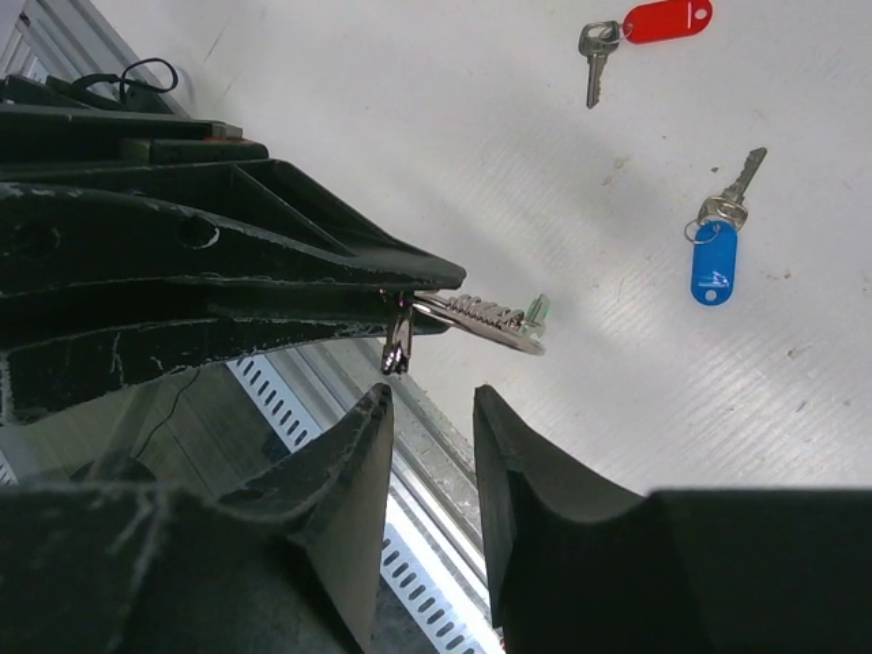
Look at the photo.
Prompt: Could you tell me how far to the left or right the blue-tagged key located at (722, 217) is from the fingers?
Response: 16.5cm to the right

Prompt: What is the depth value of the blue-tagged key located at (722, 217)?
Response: 30.3cm

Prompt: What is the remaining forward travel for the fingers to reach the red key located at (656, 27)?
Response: 26.0cm

